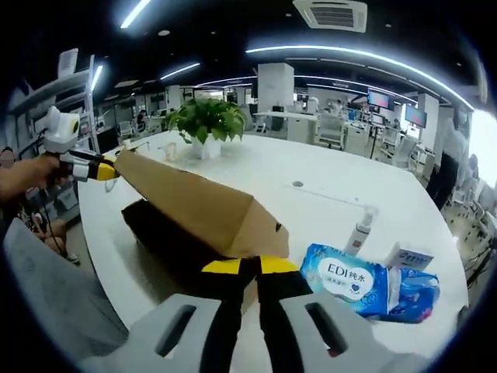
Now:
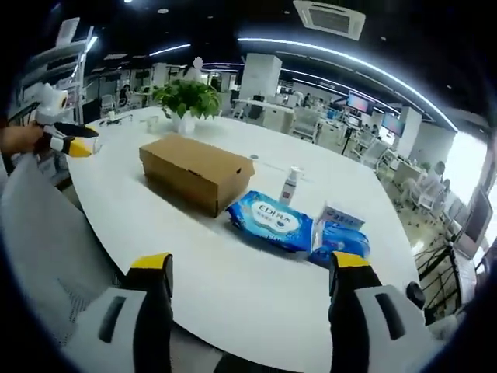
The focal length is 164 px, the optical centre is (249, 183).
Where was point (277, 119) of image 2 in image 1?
[301, 128]
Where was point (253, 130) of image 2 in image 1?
[284, 147]
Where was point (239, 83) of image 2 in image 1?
[256, 96]
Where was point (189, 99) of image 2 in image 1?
[208, 120]
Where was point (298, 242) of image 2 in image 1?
[374, 304]
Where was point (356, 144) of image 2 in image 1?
[381, 143]
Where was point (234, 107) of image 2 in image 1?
[255, 121]
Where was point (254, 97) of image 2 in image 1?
[273, 108]
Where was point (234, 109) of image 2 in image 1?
[256, 123]
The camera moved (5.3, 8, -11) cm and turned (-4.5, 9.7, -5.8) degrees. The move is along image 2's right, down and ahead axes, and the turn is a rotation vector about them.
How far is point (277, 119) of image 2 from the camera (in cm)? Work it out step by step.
Same point in image 1: (301, 128)
Lens distortion: too large to triangulate
Depth ≈ 307.1 cm
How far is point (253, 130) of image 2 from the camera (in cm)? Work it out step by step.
Same point in image 1: (284, 147)
Lens distortion: small
Corrected for the turn = (284, 147) rotated by (4.5, -9.7, 5.8) degrees = (260, 137)
Shift in x = 260 - 253 = 7 px, too small to triangulate
Depth ≈ 106.2 cm
